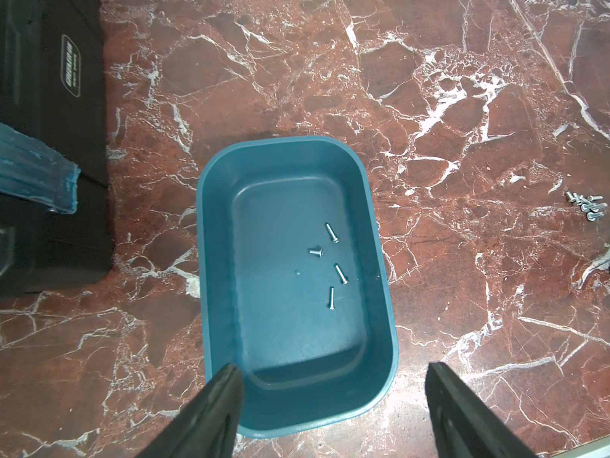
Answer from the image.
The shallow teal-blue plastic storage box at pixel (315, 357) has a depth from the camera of 27.9 centimeters.
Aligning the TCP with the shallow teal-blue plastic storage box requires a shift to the left.
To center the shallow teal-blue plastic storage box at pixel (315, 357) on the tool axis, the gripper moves 1.9 centimeters left and 15.4 centimeters down.
